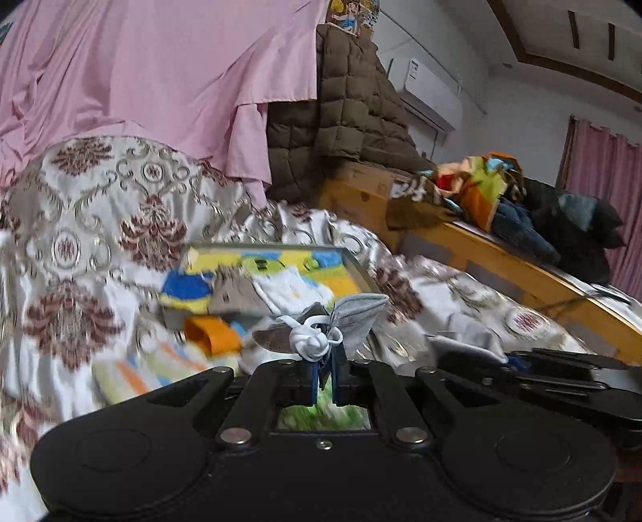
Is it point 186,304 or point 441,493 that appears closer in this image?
point 441,493

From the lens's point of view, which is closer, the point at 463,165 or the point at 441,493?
the point at 441,493

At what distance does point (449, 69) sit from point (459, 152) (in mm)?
821

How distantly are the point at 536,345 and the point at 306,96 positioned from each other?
88.1cm

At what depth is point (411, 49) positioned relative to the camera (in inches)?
60.19

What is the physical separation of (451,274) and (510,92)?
2.979 m

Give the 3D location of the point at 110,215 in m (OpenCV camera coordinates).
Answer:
(-0.436, -0.124, 0.489)

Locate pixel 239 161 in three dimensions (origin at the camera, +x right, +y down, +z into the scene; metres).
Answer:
(-0.252, -0.340, 0.813)

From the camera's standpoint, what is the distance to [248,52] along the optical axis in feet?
2.899

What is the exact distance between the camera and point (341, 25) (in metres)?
1.128

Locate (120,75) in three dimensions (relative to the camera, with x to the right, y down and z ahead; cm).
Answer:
(-67.2, -66.2, 64.3)

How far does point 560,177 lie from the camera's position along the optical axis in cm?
202.0

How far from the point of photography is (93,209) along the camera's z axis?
45.9cm

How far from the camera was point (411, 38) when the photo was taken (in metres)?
1.477

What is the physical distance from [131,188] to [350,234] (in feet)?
1.742

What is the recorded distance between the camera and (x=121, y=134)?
23.55 inches

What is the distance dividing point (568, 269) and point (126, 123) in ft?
3.804

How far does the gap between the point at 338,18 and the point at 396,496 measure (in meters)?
1.699

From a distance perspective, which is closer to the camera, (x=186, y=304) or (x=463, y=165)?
(x=186, y=304)

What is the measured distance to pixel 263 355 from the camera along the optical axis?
0.283 metres

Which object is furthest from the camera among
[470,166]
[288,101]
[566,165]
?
[566,165]

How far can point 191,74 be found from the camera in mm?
833

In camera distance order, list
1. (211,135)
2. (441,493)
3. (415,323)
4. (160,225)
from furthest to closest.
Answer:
(211,135), (160,225), (415,323), (441,493)
